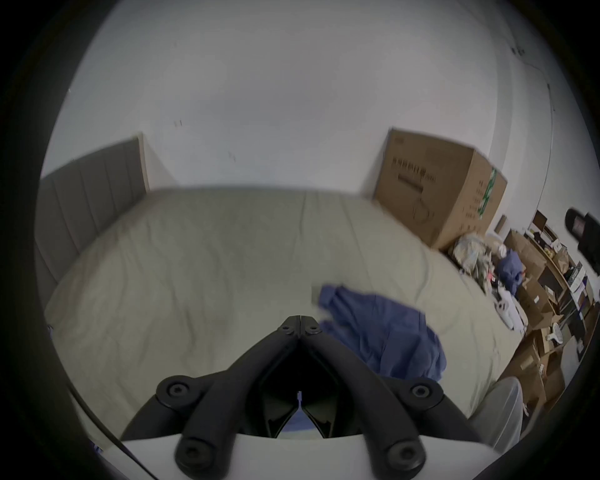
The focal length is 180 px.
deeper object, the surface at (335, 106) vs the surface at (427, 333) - the surface at (335, 106)
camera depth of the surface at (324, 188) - 108 centimeters
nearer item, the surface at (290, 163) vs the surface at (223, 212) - the surface at (223, 212)
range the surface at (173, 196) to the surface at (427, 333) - 116 centimeters
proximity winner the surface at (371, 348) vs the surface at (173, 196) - the surface at (371, 348)
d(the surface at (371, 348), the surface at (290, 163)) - 96 centimeters
